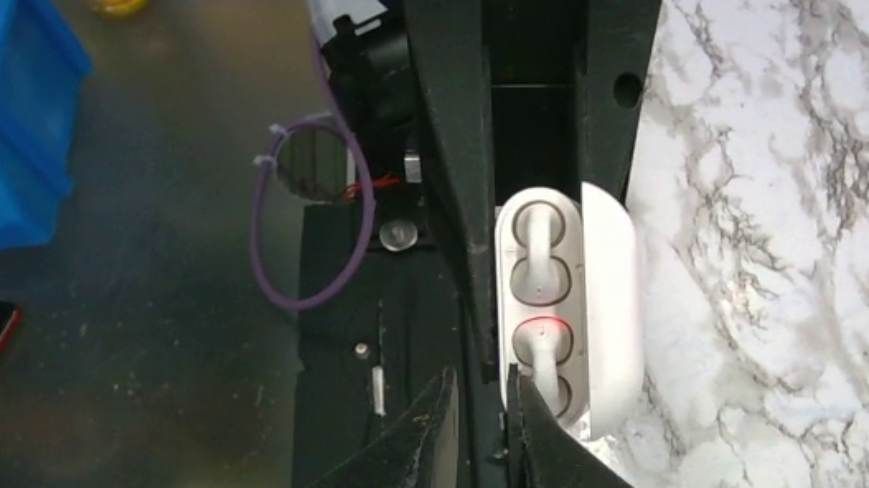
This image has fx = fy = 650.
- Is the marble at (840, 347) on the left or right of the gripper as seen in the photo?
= right
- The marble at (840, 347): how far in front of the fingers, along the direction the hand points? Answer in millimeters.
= 209
